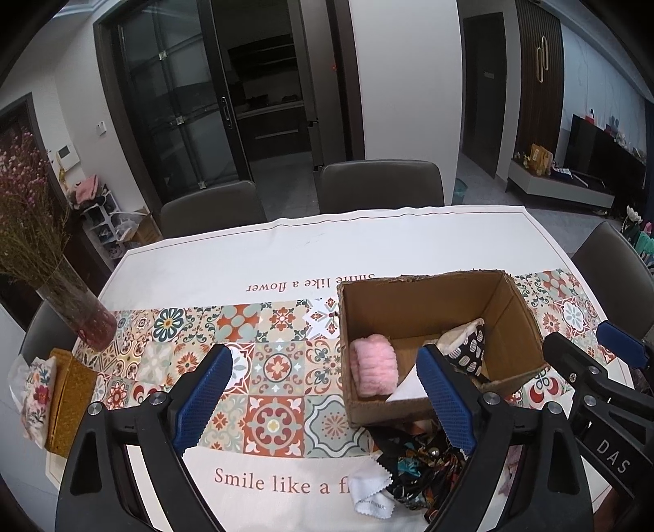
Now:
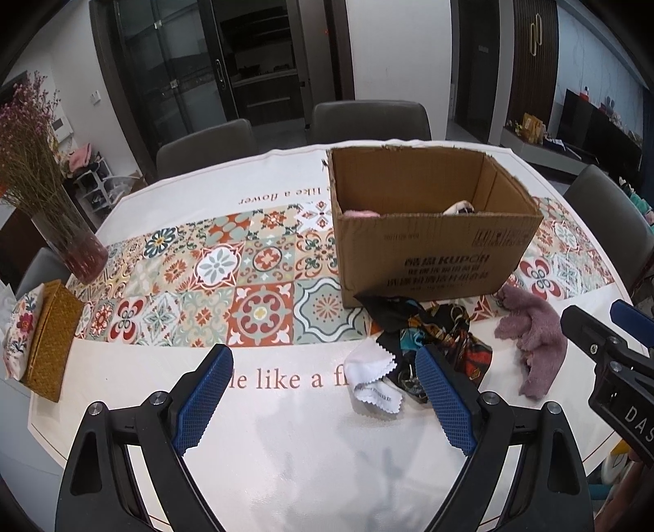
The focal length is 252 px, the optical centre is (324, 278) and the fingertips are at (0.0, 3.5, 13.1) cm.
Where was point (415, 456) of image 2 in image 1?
out of view
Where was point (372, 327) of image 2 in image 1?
[374, 446]
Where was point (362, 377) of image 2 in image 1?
[362, 491]
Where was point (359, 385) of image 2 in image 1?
[359, 500]
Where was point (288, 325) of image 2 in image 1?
[299, 439]
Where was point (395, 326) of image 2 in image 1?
[394, 452]
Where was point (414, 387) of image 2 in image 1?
[404, 504]
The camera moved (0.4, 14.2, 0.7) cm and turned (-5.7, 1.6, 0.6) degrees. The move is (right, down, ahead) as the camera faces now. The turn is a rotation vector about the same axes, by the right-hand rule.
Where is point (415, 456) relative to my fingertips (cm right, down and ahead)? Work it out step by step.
Match in image 1: out of view, so can't triangulate
Depth by eye ≈ 20.7 cm
Right of the camera ≈ 9.8 cm
Down from the camera ≈ 19.1 cm
From the fingertips = (right, down, depth) - fingertips = (9.8, 19.1, 20.7) - (0.0, 3.5, 13.1) = (9.8, 15.6, 7.6) cm
Between the fingers? no
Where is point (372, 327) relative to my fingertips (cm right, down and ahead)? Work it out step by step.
Match in image 1: (374, 446)
Lens distortion: too large to triangulate
Depth by eye ≈ 31.0 cm
Right of the camera ≈ 6.1 cm
Down from the camera ≈ 6.2 cm
From the fingertips = (right, down, depth) - fingertips = (6.1, 6.2, 31.0) - (0.0, 3.5, 13.1) = (6.1, 2.7, 17.9) cm
Between the fingers? no
